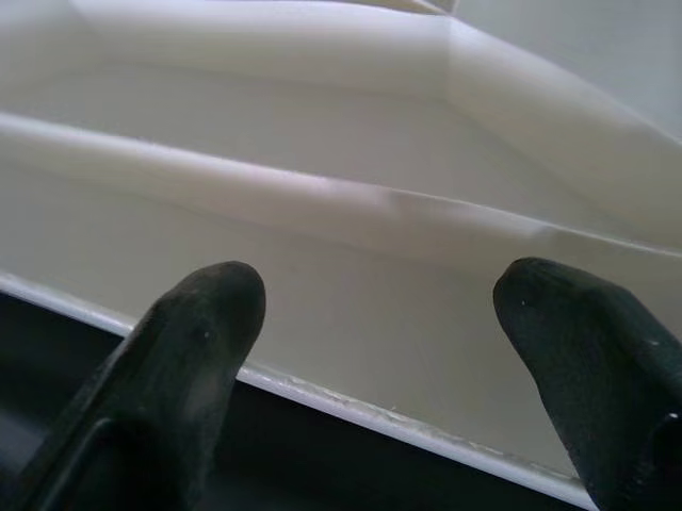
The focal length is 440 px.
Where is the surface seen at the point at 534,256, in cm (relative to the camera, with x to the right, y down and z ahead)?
(4.5, 0.1, 10.3)

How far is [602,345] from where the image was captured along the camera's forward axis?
0.215 feet

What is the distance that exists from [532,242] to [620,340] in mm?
45

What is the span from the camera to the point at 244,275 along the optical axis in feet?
0.325

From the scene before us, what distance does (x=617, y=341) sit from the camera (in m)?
0.064

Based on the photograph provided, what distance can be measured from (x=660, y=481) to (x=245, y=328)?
7.4 cm

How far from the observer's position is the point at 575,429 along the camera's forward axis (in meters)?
0.071

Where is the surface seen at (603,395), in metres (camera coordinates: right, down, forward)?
(0.039, 0.022, 0.065)

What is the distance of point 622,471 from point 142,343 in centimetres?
7.2

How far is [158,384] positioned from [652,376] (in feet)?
0.236

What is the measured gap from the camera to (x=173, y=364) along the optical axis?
0.062 metres

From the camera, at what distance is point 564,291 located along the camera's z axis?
0.261 ft

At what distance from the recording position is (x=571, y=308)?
0.249 feet

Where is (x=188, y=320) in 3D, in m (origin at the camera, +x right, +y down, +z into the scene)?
(-0.023, 0.010, 0.064)

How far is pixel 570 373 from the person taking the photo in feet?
0.239

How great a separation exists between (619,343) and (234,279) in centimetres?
7.3

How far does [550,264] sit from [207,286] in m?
0.071

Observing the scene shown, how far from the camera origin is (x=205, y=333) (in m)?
0.067
